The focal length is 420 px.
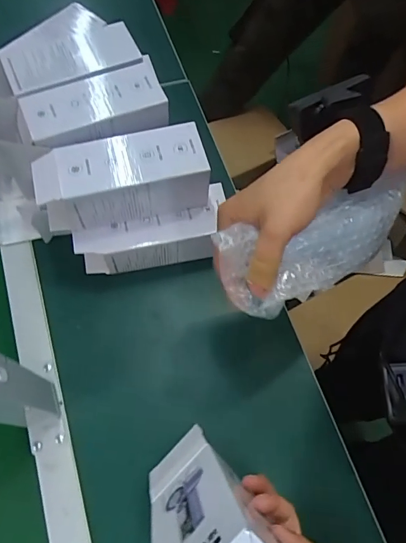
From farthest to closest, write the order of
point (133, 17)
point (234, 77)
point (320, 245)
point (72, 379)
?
point (133, 17)
point (234, 77)
point (72, 379)
point (320, 245)

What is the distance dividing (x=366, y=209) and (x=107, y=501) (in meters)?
0.403

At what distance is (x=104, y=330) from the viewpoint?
1.785 ft

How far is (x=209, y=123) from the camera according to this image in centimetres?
109.4

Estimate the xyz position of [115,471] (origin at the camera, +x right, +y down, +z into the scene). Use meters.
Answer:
(-0.100, 0.228, 0.481)

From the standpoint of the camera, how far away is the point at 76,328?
0.534 metres

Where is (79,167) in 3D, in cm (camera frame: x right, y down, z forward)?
(-13.0, -10.9, 44.5)

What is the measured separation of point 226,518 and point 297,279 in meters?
0.184

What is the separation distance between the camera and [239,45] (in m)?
0.973

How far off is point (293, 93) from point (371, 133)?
1.598 metres

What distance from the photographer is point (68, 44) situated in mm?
507

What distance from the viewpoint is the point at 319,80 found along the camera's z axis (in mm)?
1727

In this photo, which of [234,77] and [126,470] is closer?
[126,470]

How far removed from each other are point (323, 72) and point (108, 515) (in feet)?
5.546

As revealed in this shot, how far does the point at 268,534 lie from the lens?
0.940 feet

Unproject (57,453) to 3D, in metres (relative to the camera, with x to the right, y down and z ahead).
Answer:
(-0.163, 0.203, 0.473)

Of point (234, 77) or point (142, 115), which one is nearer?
point (142, 115)

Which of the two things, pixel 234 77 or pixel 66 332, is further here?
pixel 234 77

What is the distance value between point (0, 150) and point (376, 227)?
1.308ft

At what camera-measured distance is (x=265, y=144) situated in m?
1.102

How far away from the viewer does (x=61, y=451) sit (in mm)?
474

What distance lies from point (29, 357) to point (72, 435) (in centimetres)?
10.5

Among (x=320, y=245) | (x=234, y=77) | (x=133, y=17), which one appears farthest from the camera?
(x=133, y=17)
